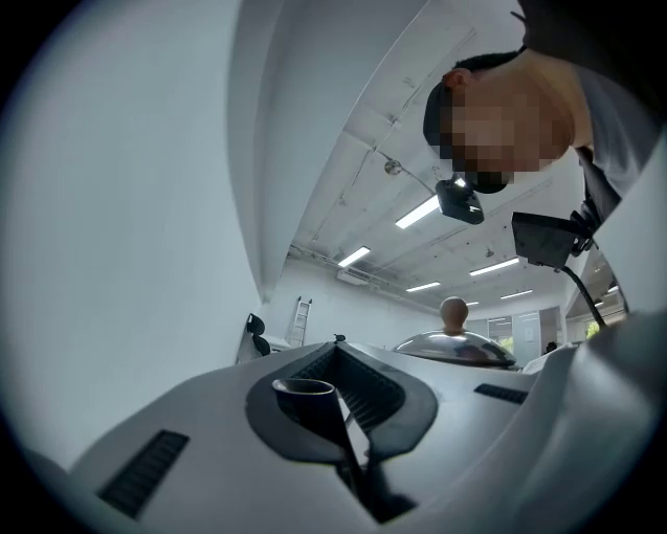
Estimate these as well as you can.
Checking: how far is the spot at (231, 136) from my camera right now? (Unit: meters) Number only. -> 0.164
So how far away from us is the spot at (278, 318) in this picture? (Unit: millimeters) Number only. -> 4181
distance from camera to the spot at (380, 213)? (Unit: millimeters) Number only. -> 2847
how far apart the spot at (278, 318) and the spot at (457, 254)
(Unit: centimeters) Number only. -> 522.9
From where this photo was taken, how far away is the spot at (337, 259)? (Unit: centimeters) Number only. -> 484.1
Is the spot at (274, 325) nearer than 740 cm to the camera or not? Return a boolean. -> true
